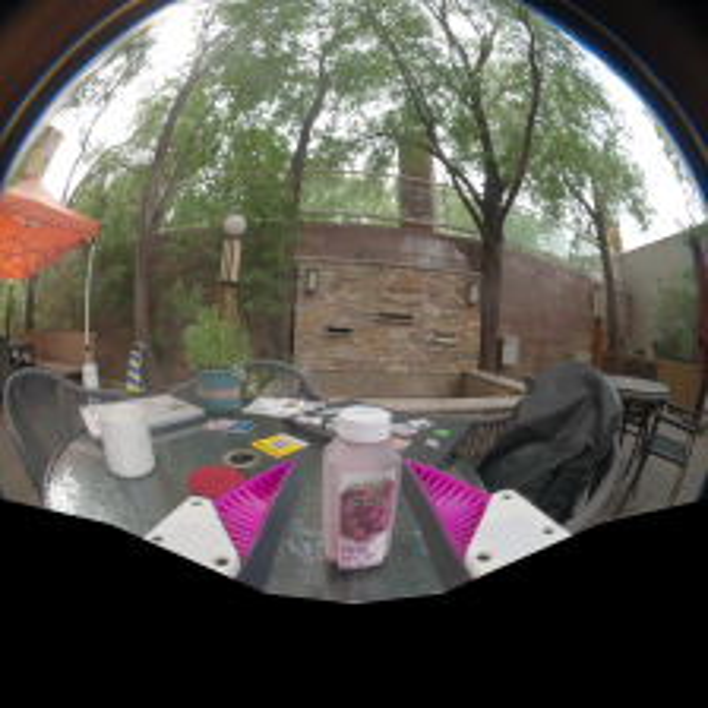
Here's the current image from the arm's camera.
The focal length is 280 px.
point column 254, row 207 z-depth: 2.66m
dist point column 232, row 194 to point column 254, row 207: 0.36m
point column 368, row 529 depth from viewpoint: 0.18m
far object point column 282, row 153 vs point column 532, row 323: point column 532, row 323
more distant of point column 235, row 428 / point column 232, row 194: point column 232, row 194
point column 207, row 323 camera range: 0.65m
